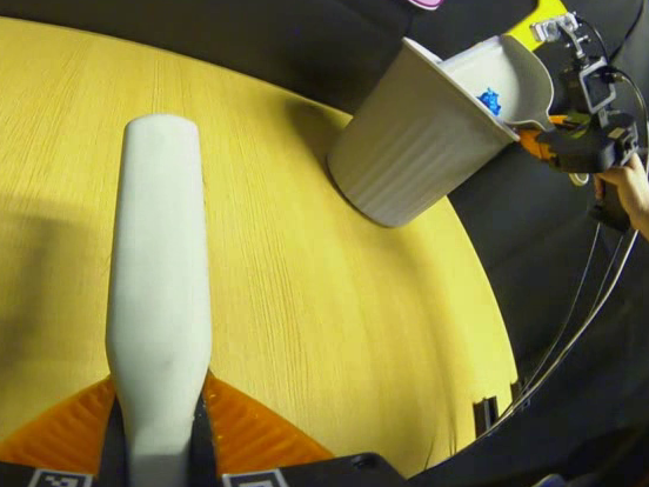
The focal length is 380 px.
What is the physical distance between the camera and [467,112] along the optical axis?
41.9cm

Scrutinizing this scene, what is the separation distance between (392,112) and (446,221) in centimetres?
36.4

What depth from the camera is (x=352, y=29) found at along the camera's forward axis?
0.578 meters

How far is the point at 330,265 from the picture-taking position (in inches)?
17.89

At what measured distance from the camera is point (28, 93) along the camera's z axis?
304mm

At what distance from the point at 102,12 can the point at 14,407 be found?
621 millimetres

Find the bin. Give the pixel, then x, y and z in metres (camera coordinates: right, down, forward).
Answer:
(413,138), at (0.127, -0.146, 0.474)

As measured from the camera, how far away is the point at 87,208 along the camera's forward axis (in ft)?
0.932

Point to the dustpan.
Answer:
[507,78]

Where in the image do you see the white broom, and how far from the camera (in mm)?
(156, 248), 113 mm

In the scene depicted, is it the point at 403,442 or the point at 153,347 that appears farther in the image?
the point at 403,442

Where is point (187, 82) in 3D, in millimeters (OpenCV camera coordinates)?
(-197, -288, 512)

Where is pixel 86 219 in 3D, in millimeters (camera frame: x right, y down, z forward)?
(-205, -22, 278)

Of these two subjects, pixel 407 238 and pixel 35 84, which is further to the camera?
pixel 407 238

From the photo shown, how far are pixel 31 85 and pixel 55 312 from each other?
33.7 cm

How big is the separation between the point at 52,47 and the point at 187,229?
1.724ft

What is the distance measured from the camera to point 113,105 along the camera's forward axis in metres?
0.382

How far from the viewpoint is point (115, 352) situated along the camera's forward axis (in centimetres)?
9.9

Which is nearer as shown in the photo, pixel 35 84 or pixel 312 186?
pixel 35 84

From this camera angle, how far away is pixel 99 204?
0.296 m
